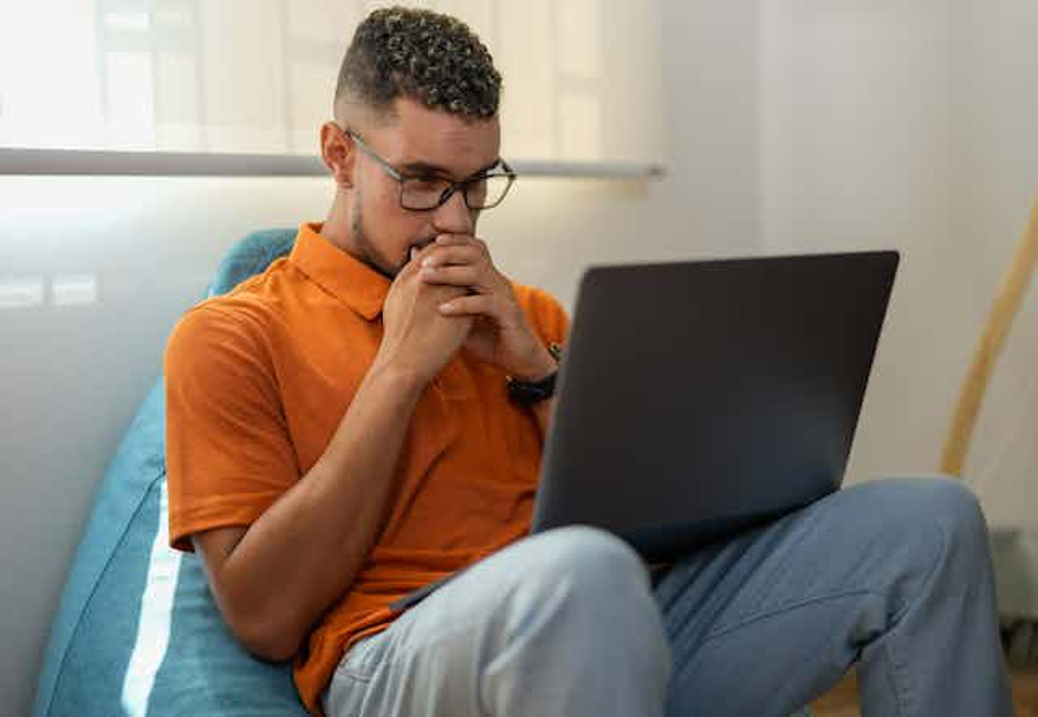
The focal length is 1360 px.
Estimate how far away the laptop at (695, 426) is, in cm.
116.1
